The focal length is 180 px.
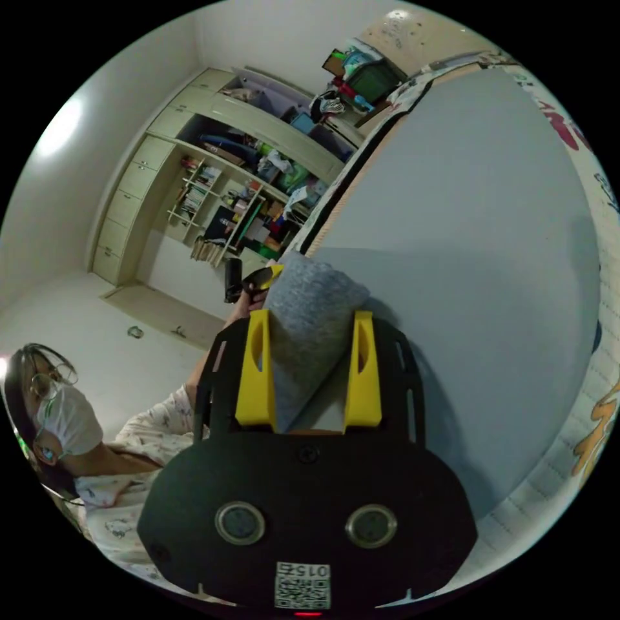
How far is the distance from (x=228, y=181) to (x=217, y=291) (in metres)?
2.408

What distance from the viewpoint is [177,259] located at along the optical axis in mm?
3356

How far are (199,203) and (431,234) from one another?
416.3cm

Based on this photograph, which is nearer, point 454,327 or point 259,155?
point 454,327

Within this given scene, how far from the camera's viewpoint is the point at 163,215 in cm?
285.5

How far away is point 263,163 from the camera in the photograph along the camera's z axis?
2505 mm

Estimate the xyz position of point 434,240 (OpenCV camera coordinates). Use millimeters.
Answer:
(94, -54, 109)

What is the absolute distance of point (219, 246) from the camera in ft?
9.996

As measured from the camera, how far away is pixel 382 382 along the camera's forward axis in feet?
0.232

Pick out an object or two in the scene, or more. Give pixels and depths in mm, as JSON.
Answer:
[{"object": "gray board", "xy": [465, 259], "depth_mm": 83}]

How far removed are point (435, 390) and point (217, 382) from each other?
0.343ft

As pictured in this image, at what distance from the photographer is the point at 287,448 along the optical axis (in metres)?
0.046

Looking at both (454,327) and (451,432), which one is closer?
(451,432)

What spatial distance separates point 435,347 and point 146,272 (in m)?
5.063

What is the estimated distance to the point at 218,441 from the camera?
0.046 meters

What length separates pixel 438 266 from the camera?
100mm

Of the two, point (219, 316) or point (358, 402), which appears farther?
point (219, 316)

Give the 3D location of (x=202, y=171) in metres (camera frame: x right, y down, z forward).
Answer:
(-2.080, -2.834, 2.618)
